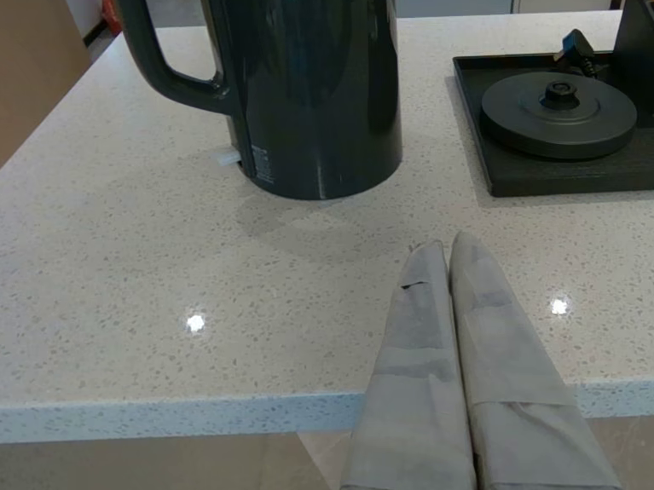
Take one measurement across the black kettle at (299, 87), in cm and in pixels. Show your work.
Real size ≈ 16.7 cm
Opposite edges: (153, 87), (397, 87)
Size in pixels = 397 − 153 = 244 px
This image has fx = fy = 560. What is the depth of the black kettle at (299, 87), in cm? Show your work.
Distance = focal length × real size ÷ size in pixels = 560 × 16.7 ÷ 244 = 38.3 cm
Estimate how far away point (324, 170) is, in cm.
40.9
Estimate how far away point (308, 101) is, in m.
0.375
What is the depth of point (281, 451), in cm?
123.7
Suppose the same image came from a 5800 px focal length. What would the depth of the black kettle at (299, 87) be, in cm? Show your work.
Distance = focal length × real size ÷ size in pixels = 5800 × 16.7 ÷ 244 = 397.0 cm
